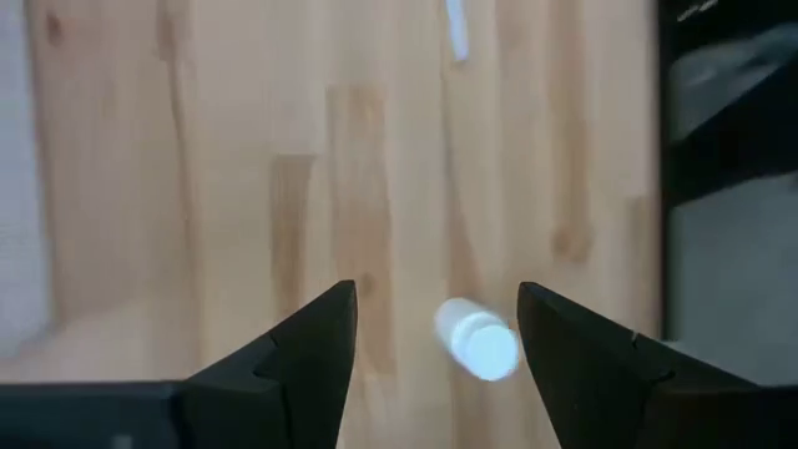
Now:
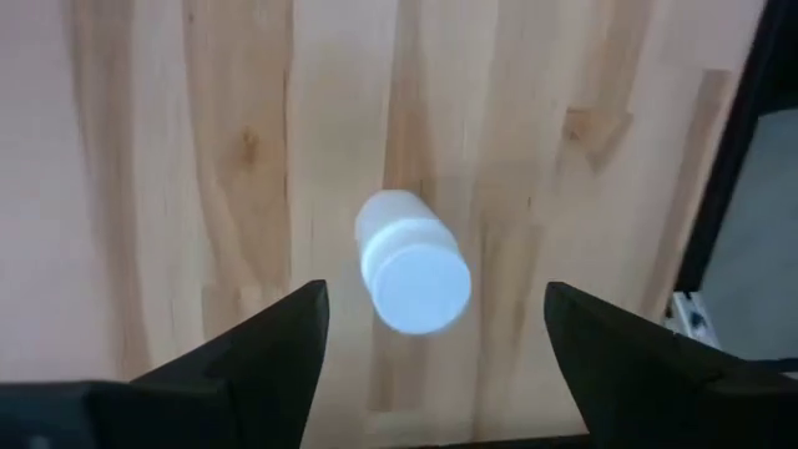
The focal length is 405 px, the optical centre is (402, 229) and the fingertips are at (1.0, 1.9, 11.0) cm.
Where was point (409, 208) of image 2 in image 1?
[472, 307]
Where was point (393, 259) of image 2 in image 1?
[472, 337]
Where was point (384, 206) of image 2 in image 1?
[455, 308]
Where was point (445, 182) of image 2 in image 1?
[488, 287]
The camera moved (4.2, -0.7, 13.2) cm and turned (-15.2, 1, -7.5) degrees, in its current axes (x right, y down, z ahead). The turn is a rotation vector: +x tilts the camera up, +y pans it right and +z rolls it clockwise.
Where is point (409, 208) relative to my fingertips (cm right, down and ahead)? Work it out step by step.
Match in image 1: (472, 307)
Lens distortion: small
Without the rotation = (472, 307) rotated by (15.2, -1, 7.5) degrees = (460, 207)
Parallax in x = 460 - 409 = 51 px
Pixels from centre = 460 - 402 = 58 px
Depth = (focal length * move right - pixels from centre * move ahead) / parallax = (405 * 4.2 - 58 * 13.2) / 51 = (1701 - 765.6) / 51 = 935.4 / 51 = 18.3 cm
Right of the camera = (x - centre x) * depth / focal length = (409 - 402) * 18.3 / 405 = 0.3 cm
Down from the camera = (y - centre y) * depth / focal length = (208 - 229) * 18.3 / 405 = -0.9 cm
Offset = (right, down, depth) - fingertips = (0.3, -0.9, 18.3) - (1.0, 1.9, 11.0) = (-0.7, -2.8, 7.3) cm
If I closed now, would that point be between the fingertips? no
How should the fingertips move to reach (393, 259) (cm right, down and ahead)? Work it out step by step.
Match in image 1: (472, 337)
Lens distortion: small
Without the rotation = (472, 337) rotated by (15.2, -1, 7.5) degrees = (455, 235)
Parallax in x = 455 - 393 = 62 px
Pixels from centre = 455 - 402 = 53 px
Depth = (focal length * move right - pixels from centre * move ahead) / parallax = (405 * 4.2 - 53 * 13.2) / 62 = (1701 - 699.6) / 62 = 1001.4 / 62 = 16.2 cm
Right of the camera = (x - centre x) * depth / focal length = (393 - 402) * 16.2 / 405 = -0.4 cm
Down from the camera = (y - centre y) * depth / focal length = (259 - 229) * 16.2 / 405 = 1.2 cm
Offset = (right, down, depth) - fingertips = (-0.4, 1.2, 16.2) - (1.0, 1.9, 11.0) = (-1.4, -0.7, 5.2) cm
If I closed now, would that point be between the fingertips? no
